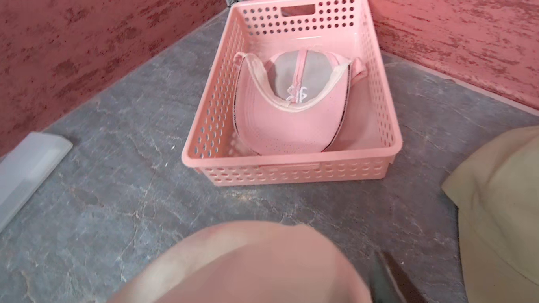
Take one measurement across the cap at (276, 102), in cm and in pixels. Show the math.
Real size ≈ 16.1 cm
Endpoints: (234, 102), (347, 102)
Size in pixels = 347 - 234 = 113 px
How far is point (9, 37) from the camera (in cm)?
45.3
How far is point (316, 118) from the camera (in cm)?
39.1
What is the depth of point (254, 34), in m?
0.551
